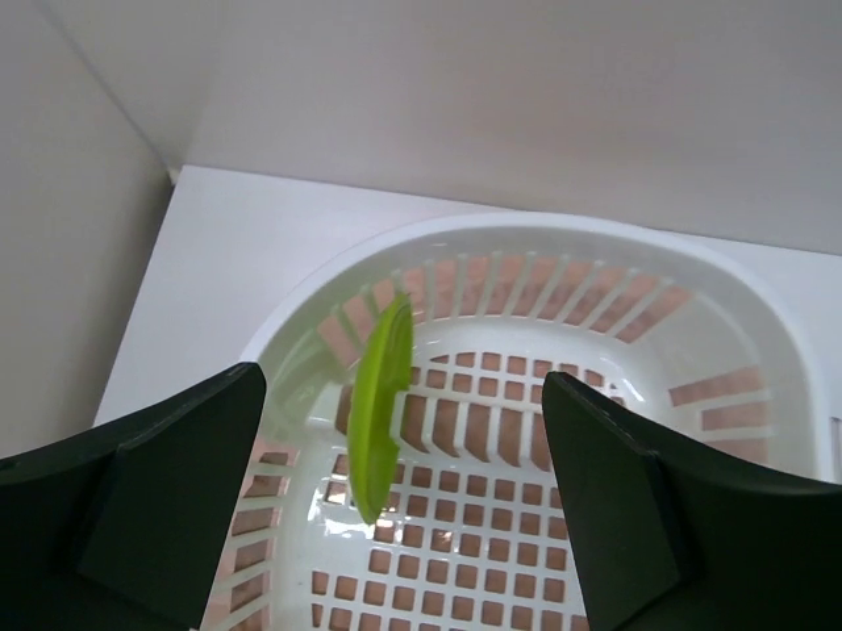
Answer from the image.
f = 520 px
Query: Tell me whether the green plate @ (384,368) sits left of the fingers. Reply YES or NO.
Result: YES
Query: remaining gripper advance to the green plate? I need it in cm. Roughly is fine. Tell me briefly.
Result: 9 centimetres.
